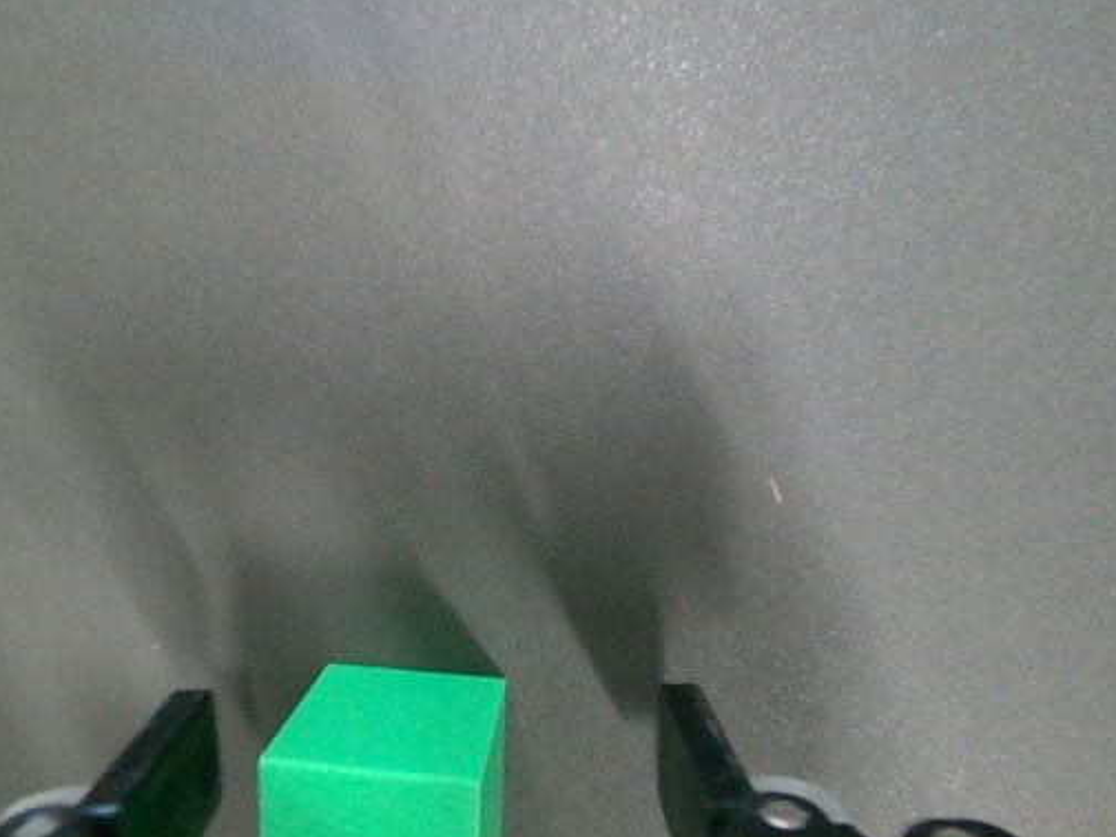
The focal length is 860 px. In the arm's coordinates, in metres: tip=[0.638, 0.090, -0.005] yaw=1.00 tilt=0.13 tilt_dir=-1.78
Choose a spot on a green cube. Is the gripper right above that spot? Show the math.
Green cube: at (381, 807)
Going straight down, the gripper lands at: (440, 752)
Offset right in the picture ≈ -0.002 m
Offset up in the picture ≈ 0.011 m (as if seen from straight overhead; perspective puts the point's pixel below the landing spot)
Picture right, in the arm's axes = (cos(yaw), sin(yaw)) = (cos(1.00), sin(1.00)) = (0.540, 0.841)
Picture up, in the arm's axes = (-sin(yaw), cos(yaw)) = (-0.841, 0.540)
Move = offset right * picture right + offset up * picture up = -0.002 * (0.540, 0.841) + 0.011 * (-0.841, 0.540) = (-0.010, 0.004) m
Goal = tip + move = (0.638, 0.090) + (-0.010, 0.004) = (0.628, 0.094) m
Length of the move = sqrt((-0.010)^2 + 0.004^2) = 0.011 m
Lined up (within 0.02 m)? 0.011 < 0.02, so yes
